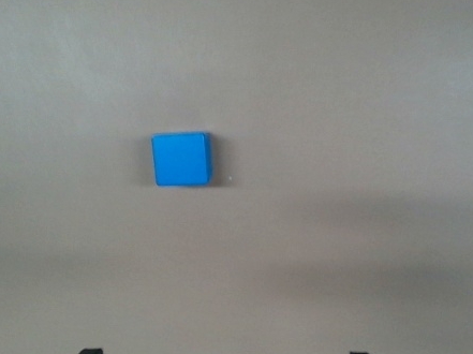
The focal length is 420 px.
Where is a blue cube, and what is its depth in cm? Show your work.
Location: (182, 158)
Endpoints: (153, 161), (210, 157)
Apparent span = sqrt((210 - 153)**2 + (161 - 157)**2) = 57 px
True span ~ 5.5 cm
Depth = focal length * true span / apparent span = 420 * 5.5 / 57 = 40.5 cm
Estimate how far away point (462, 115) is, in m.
0.434
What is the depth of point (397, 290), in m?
0.473
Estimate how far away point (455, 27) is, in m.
0.415
